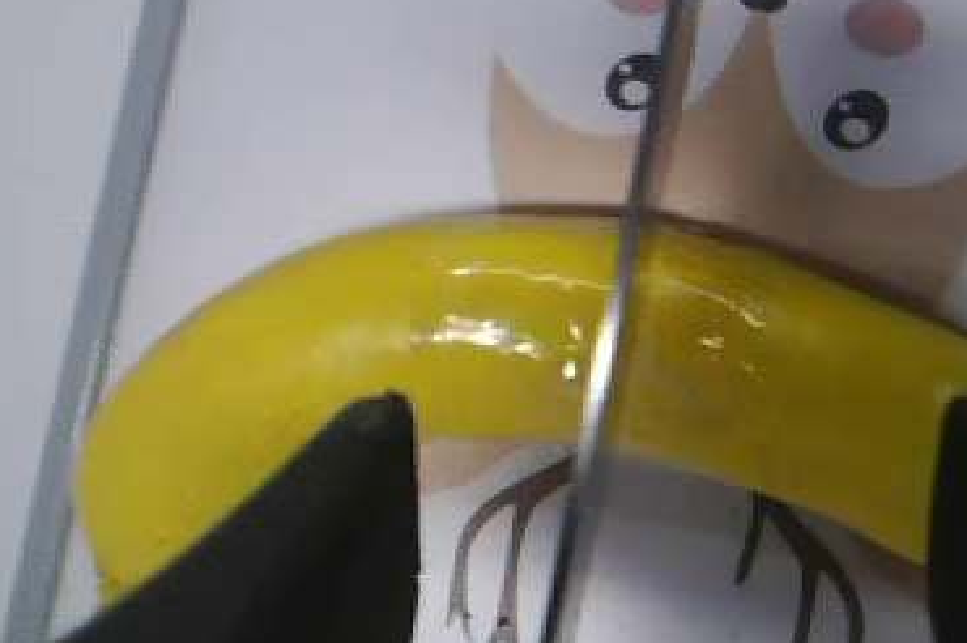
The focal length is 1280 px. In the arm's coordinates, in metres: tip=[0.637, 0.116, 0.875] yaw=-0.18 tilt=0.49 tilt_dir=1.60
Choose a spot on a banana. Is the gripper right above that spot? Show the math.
Banana: at (782, 382)
Where the gripper would land: (714, 437)
Offset right in the picture: about 0.010 m
Offset up in the picture: about 0.008 m
Picture right, in the arm's axes = (cos(yaw), sin(yaw)) = (cos(-0.18), sin(-0.18)) = (0.984, -0.179)
Picture up, in the arm's axes = (-sin(yaw), cos(yaw)) = (0.179, 0.984)
Move = offset right * picture right + offset up * picture up = 0.010 * (0.984, -0.179) + 0.008 * (0.179, 0.984) = (0.011, 0.006) m
New position = tip + move = (0.637, 0.116) + (0.011, 0.006) = (0.648, 0.122) m
Distance to move = sqrt(0.011^2 + 0.006^2) = 0.013 m
Lined up (within 0.02 m)? 0.013 < 0.02, so yes
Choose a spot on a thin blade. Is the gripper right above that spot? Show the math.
Thin blade: at (607, 364)
Where the gripper would land: (714, 437)
Offset right in the picture: about -0.015 m
Offset up in the picture: about 0.010 m
Picture right, in the arm's axes = (cos(yaw), sin(yaw)) = (cos(-0.18), sin(-0.18)) = (0.984, -0.179)
Picture up, in the arm's axes = (-sin(yaw), cos(yaw)) = (0.179, 0.984)
Move = offset right * picture right + offset up * picture up = -0.015 * (0.984, -0.179) + 0.010 * (0.179, 0.984) = (-0.013, 0.013) m
New position = tip + move = (0.637, 0.116) + (-0.013, 0.013) = (0.624, 0.129) m
Distance to move = sqrt((-0.013)^2 + 0.013^2) = 0.018 m
Lined up (within 0.02 m)? 0.018 < 0.02, so yes
